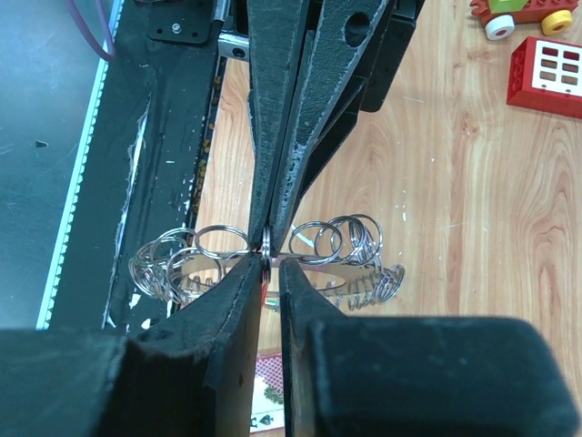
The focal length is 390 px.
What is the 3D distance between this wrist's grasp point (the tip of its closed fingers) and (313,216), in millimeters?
257

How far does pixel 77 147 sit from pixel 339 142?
13.74 inches

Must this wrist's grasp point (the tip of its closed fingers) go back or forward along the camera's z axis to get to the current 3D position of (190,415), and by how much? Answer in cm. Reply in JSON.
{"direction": "back", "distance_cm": 9.1}

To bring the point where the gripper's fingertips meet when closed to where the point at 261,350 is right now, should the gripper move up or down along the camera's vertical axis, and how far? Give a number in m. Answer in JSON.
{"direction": "down", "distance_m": 0.110}

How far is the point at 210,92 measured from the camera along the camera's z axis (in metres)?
0.429

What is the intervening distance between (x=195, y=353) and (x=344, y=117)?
13.9 centimetres

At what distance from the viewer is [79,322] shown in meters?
0.378

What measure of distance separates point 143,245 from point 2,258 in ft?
0.473

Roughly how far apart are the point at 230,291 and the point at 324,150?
8.4cm

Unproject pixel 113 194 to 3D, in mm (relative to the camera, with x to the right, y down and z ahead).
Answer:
(-185, -25, 403)

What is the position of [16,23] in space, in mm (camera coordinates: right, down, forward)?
(-317, -225, 440)

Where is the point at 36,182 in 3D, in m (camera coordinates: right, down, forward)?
(-0.268, -0.038, 0.405)

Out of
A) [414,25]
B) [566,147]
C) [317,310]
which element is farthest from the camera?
[566,147]

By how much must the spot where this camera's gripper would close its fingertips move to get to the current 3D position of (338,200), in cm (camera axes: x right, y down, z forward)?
(5.8, -3.6, 25.7)

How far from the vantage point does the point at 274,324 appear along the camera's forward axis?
382 millimetres

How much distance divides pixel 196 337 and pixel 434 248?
1.190 feet

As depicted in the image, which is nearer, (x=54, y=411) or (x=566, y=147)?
(x=54, y=411)

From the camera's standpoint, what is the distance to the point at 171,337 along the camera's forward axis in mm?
75

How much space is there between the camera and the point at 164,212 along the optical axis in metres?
0.403

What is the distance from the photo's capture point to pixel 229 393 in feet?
0.262

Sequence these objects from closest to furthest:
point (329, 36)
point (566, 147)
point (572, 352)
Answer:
point (329, 36), point (572, 352), point (566, 147)

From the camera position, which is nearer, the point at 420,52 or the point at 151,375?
the point at 151,375

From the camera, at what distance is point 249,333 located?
0.114m

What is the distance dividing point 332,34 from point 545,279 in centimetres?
38.6

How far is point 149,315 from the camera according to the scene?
383 millimetres

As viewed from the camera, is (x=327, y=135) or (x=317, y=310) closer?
(x=317, y=310)

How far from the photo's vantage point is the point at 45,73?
1.405 ft
